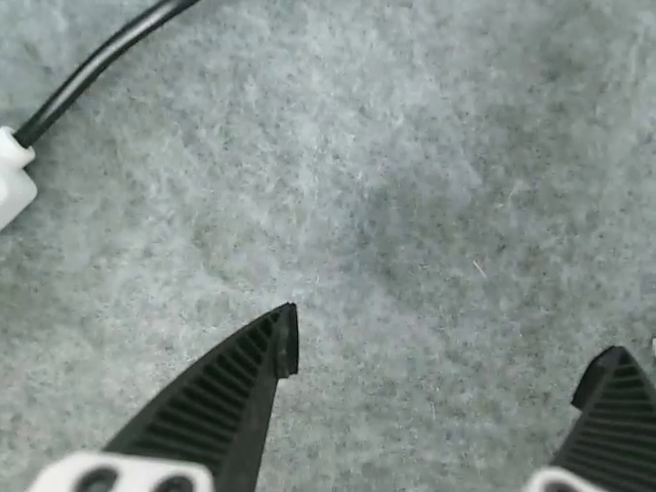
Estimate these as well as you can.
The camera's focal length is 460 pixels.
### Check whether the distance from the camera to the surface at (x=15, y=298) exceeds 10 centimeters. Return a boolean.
True

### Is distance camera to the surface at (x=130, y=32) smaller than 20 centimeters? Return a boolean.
True

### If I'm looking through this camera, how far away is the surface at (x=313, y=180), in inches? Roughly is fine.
It's 6 inches away.

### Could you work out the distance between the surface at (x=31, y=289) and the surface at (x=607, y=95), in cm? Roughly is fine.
They're about 20 centimeters apart.

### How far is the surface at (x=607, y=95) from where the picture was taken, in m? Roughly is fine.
Looks like 0.16 meters.

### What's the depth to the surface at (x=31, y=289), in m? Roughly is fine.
Approximately 0.15 meters.

